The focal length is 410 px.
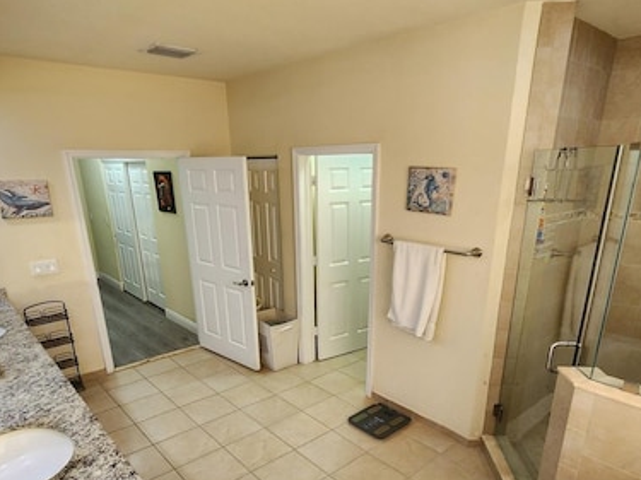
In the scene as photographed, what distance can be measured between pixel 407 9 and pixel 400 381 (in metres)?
2.33

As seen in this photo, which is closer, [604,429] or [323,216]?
[604,429]

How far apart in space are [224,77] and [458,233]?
2516 mm

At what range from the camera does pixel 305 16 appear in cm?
223

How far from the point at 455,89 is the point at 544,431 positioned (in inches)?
77.7

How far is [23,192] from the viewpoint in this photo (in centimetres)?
309

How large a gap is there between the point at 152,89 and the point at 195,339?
2.47 metres

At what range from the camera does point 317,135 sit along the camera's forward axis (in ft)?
10.5

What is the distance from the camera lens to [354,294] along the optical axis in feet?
12.8

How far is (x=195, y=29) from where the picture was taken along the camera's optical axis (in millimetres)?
2433

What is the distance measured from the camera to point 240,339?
3.68 metres

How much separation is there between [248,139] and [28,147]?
5.48 ft

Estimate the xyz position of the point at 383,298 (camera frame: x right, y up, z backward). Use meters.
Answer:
(0.46, -0.44, -2.98)

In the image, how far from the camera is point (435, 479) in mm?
2321

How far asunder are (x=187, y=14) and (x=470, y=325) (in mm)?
2298

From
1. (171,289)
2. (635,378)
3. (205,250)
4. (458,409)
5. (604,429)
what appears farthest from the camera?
(171,289)

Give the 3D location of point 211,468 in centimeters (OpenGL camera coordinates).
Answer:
(-68, -143, -245)

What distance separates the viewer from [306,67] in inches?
125

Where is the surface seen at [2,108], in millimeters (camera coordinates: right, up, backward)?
(-2186, 886, -2975)

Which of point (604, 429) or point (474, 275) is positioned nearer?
point (604, 429)

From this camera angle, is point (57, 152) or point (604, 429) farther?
point (57, 152)

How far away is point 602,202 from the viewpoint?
6.98ft

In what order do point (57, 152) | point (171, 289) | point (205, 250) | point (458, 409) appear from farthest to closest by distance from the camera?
1. point (171, 289)
2. point (205, 250)
3. point (57, 152)
4. point (458, 409)
